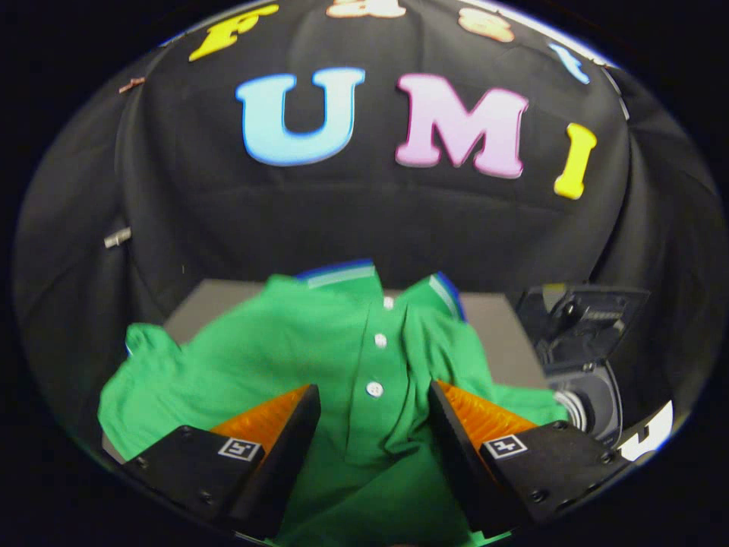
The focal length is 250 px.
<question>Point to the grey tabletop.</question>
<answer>(503, 342)</answer>
